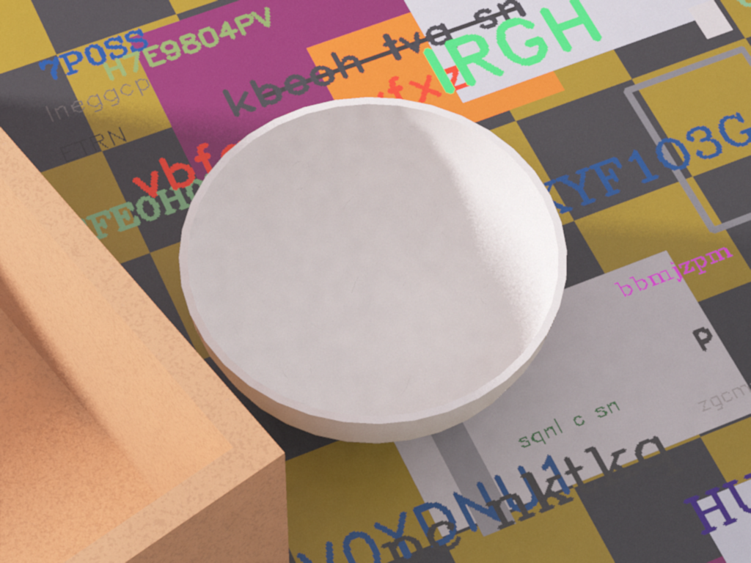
Any idea how far the point at [28, 498] is from the bowl at [372, 268]?
a. 16.1 cm
b. 31.0 cm
c. 59.8 cm
a
Where along the depth axis is the bowl at [372, 268], counting from the camera?
a. 95.1 cm
b. 152.5 cm
c. 244.4 cm
d. 59.3 cm
a
Depth estimate for the point at [229, 330], please.
a. 331.9 cm
b. 174.2 cm
c. 91.4 cm
c
